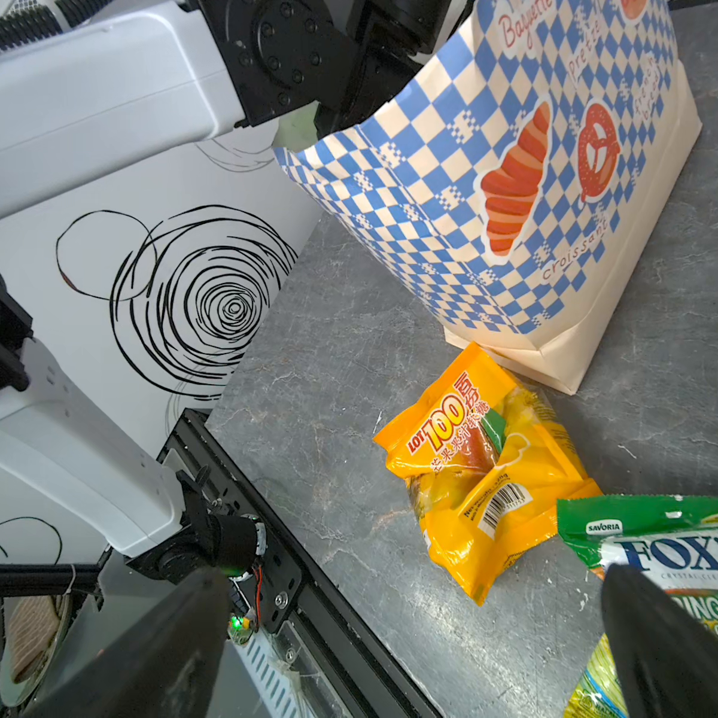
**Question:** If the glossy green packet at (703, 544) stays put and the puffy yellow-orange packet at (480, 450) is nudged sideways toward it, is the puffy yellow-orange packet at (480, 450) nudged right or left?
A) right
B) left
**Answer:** A)

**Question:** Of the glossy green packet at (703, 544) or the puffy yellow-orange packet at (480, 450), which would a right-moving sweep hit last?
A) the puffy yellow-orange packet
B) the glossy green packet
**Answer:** B)

